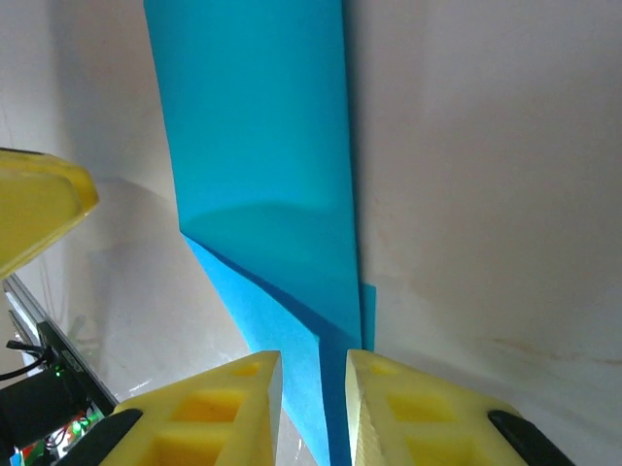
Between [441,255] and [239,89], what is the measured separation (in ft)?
0.28

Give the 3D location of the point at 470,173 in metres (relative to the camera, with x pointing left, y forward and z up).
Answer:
(-0.037, 0.086, 0.014)

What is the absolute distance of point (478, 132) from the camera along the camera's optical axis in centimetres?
8.3

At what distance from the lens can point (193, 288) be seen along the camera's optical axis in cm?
18.7

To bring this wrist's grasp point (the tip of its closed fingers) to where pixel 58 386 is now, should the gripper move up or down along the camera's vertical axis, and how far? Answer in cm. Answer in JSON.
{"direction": "down", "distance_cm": 12.1}

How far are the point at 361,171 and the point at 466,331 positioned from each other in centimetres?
5.0

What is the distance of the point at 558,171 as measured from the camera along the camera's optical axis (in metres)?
0.07

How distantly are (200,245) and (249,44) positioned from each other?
87 millimetres

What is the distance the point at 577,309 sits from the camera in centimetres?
7.9

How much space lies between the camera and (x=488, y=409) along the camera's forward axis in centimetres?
6.4

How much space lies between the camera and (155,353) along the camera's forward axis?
0.24 meters

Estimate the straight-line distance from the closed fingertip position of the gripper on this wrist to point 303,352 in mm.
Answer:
45

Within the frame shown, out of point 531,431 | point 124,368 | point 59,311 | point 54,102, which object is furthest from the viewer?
point 59,311

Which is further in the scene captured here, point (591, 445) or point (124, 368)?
point (124, 368)

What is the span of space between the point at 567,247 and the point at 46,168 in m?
0.17

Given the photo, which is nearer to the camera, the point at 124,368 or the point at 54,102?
the point at 54,102

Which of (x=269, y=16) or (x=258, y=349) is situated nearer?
(x=269, y=16)

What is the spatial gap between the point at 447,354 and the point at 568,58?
0.07 meters

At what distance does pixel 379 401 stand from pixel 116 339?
28.1cm

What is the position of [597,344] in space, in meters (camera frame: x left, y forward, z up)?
(-0.059, 0.078, -0.023)

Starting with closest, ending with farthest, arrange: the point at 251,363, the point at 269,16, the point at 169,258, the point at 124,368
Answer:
the point at 251,363, the point at 269,16, the point at 169,258, the point at 124,368

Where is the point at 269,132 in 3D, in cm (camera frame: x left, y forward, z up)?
(1.3, 12.3, 3.3)

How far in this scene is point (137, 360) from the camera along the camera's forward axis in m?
0.27

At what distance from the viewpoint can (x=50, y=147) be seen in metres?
0.28

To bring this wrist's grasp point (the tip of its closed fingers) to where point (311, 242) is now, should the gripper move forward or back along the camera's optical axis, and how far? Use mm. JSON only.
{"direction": "forward", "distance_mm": 29}

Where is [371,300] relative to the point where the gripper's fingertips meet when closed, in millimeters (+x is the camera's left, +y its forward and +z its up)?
(-17, 20, 13)

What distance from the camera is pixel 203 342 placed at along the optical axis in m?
0.19
